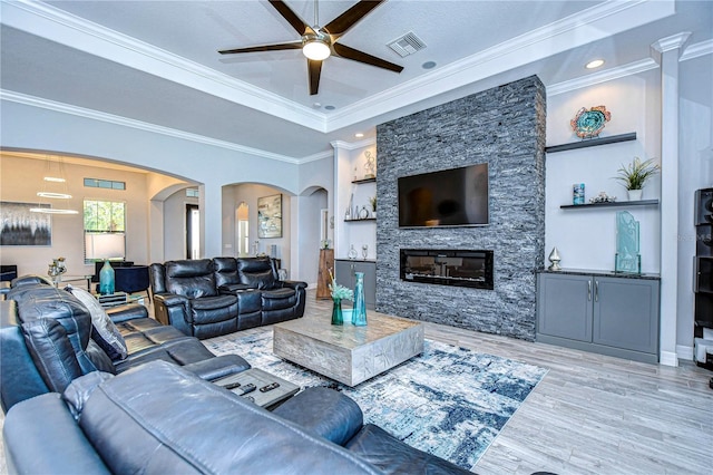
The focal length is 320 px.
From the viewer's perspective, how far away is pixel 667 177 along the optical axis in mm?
3246

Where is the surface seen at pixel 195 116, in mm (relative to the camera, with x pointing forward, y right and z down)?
(5012, -2510, -1885)

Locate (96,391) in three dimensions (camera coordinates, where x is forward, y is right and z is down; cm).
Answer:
(69, -56, 33)

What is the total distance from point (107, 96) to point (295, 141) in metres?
2.92

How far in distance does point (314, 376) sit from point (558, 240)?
11.5 feet

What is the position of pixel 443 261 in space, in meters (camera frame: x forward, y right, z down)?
(4.80, 1.31, 0.36)

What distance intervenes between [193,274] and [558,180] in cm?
512

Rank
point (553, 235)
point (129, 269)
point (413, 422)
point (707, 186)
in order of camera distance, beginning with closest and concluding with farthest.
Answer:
point (413, 422) < point (707, 186) < point (553, 235) < point (129, 269)

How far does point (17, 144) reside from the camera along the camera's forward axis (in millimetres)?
4258

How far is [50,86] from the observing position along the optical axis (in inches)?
158

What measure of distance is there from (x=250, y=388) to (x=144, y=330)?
5.91 feet

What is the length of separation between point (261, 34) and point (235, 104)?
4.35ft

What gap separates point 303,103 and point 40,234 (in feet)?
22.5

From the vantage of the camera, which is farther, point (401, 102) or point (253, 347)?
point (401, 102)

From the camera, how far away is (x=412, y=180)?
5.09 m

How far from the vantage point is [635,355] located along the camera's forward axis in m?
3.33

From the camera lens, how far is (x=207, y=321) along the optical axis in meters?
3.96

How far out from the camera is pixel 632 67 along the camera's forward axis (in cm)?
373

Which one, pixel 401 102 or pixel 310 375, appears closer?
pixel 310 375

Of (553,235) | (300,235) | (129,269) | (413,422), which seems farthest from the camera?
(300,235)

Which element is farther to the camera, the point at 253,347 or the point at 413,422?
the point at 253,347

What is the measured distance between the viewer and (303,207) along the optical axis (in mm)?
7922

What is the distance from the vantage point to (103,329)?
2.02 metres
